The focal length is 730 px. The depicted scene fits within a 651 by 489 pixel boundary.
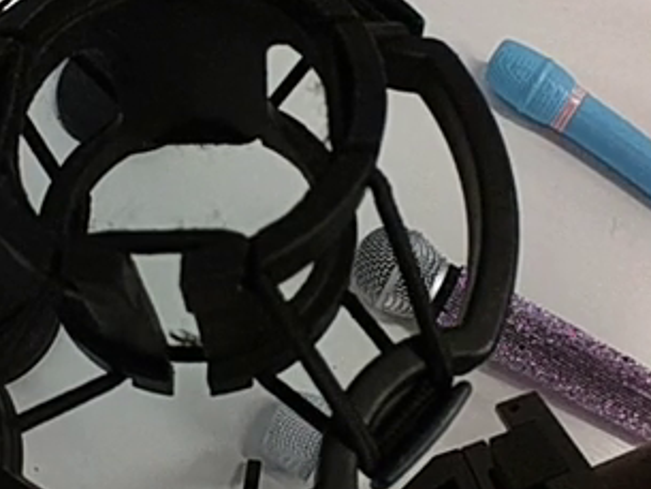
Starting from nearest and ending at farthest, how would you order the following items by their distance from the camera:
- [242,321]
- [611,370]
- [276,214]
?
[242,321], [611,370], [276,214]

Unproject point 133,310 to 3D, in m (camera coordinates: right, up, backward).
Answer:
(-0.025, -0.009, -0.094)

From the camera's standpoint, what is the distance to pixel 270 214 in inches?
18.28

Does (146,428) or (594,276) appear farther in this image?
(594,276)

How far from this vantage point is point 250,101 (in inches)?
4.44

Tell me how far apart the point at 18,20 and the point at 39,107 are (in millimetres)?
424

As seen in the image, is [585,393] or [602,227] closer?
[585,393]

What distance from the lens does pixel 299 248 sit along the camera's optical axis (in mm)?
92

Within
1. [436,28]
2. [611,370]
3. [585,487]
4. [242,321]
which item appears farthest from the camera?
[436,28]

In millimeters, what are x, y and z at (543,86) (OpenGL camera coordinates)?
(156, 110, -494)

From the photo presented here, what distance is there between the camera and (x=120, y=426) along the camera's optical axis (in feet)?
1.279

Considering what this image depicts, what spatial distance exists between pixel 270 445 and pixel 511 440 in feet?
0.699

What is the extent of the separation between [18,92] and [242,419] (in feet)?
1.078

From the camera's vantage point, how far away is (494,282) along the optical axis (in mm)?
99

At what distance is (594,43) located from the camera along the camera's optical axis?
573 millimetres

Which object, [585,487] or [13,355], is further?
[13,355]

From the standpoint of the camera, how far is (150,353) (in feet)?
0.319

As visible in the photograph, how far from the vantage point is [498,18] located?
573 mm

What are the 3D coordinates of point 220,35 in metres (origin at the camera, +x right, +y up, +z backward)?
(-0.016, 0.033, -0.111)

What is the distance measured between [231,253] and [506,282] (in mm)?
39

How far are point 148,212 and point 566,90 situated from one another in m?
0.302

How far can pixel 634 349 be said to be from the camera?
444mm

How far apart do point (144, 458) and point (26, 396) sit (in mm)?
79
